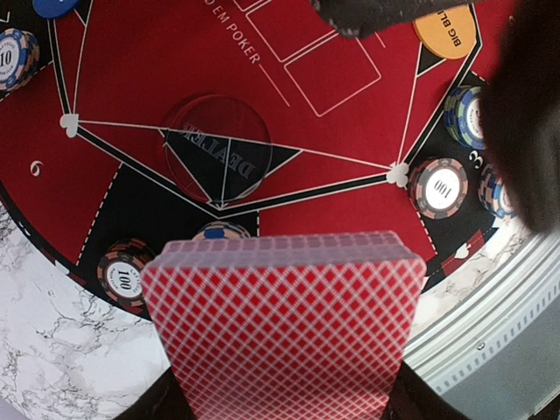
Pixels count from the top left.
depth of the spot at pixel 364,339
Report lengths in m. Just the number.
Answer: 0.064
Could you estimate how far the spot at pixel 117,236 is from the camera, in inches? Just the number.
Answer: 6.8
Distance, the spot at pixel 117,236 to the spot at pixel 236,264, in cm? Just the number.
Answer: 15.1
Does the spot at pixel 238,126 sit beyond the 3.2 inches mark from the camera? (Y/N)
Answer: Y
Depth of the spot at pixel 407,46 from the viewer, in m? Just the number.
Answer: 0.147
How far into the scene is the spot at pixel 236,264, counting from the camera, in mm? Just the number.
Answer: 59
